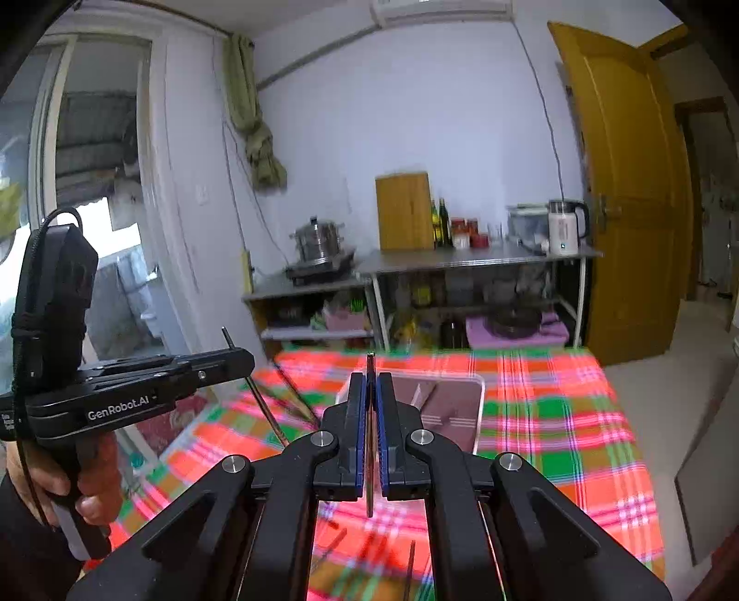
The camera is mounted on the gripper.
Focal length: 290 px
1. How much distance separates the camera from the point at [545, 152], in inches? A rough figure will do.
47 in
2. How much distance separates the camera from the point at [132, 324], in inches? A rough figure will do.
109 in
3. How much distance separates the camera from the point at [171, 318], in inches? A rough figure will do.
62 in
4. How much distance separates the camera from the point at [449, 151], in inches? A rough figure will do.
54 in
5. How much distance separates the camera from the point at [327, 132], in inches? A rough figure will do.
59 in
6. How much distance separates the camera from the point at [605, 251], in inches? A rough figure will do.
40 in
